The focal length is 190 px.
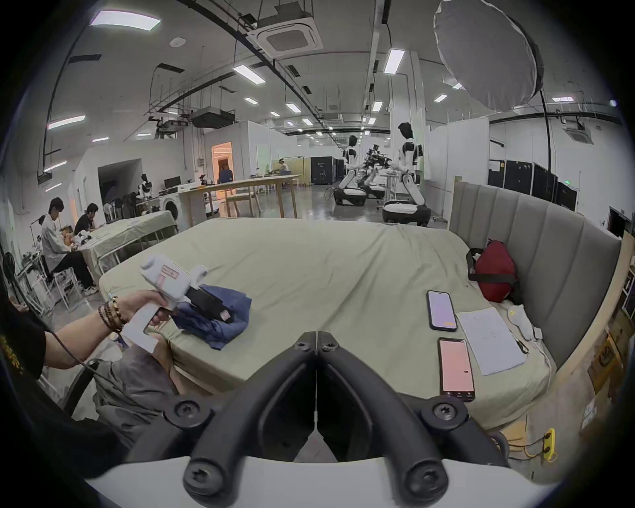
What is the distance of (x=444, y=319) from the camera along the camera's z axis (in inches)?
15.80

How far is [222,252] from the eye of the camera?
0.85 m

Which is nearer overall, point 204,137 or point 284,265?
point 284,265

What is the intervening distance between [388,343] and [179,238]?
4.625ft

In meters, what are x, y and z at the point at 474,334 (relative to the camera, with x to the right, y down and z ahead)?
(0.393, 0.202, 0.333)

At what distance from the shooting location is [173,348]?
13.92 inches

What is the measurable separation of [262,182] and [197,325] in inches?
77.99

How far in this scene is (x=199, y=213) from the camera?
9.010ft

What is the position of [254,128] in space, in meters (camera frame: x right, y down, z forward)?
(-2.536, -5.078, 6.192)

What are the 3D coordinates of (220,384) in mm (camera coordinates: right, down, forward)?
(-221, 296, 322)

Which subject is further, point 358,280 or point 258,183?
point 258,183

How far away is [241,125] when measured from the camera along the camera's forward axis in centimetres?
582.1

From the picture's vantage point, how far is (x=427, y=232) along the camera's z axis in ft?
3.38

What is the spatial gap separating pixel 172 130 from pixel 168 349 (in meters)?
8.68

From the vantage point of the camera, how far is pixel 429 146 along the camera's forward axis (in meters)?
2.97

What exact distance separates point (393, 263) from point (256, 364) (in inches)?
23.48

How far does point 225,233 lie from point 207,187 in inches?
61.32

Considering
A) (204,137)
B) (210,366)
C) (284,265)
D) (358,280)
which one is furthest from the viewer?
(204,137)

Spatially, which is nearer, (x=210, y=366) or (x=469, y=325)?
(x=210, y=366)

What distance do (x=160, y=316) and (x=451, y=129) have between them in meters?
3.80

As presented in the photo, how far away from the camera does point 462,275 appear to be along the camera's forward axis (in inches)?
22.70

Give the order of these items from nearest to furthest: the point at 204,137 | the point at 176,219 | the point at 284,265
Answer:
the point at 284,265, the point at 176,219, the point at 204,137

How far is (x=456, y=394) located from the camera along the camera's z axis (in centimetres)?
22.2
